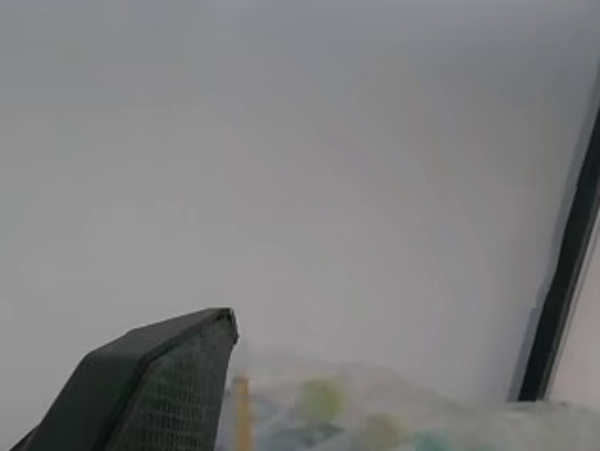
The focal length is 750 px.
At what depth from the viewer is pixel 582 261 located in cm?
95.0

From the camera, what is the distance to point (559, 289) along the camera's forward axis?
95.4cm

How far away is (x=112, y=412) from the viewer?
0.234 ft

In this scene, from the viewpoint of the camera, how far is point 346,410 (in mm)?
510

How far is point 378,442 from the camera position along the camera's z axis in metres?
0.47

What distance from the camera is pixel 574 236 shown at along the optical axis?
0.94 meters

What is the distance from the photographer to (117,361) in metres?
0.08
